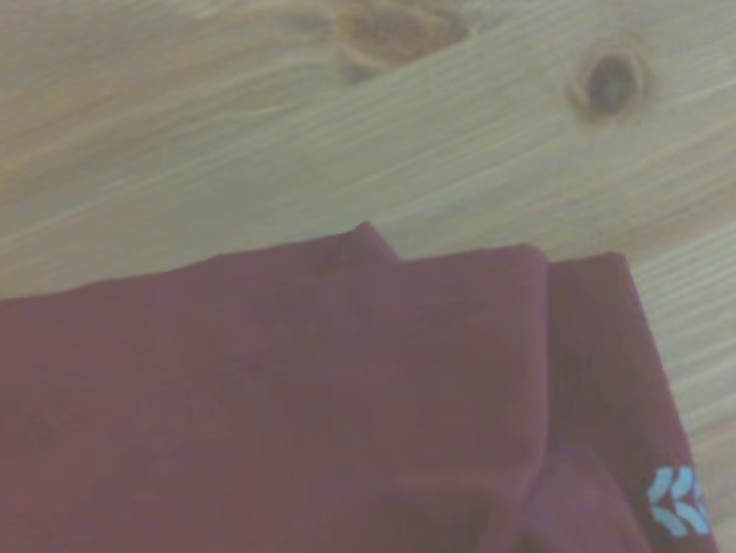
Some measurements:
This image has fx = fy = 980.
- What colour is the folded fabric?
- The fabric is a dark, muted red, like maroon.
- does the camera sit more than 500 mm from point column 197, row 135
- nope
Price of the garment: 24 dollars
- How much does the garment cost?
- 24 dollars
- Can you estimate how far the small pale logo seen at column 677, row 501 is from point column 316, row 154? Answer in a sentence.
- That's roughly 125 mm.
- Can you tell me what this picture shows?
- A folded dark red piece of fabric with a small pale blue chevron-like logo lies on a light wooden surface with visible knots.
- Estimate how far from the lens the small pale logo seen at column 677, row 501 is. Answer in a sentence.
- That's 211 mm.
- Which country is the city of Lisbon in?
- Lisbon is in Portugal.
